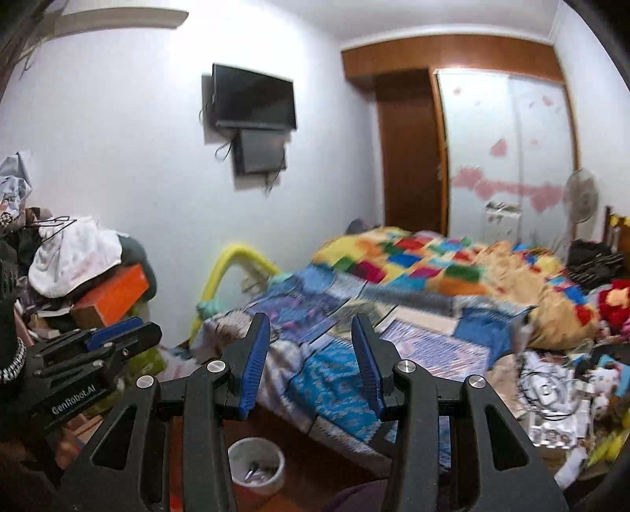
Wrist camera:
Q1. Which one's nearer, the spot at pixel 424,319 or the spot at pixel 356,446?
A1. The spot at pixel 356,446

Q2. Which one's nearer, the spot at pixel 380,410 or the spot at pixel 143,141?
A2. The spot at pixel 380,410

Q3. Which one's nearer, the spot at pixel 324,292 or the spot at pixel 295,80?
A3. The spot at pixel 324,292

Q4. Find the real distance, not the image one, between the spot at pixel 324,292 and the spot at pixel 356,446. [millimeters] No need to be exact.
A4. 685 mm

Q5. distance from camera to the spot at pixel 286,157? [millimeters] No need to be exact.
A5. 1729 mm

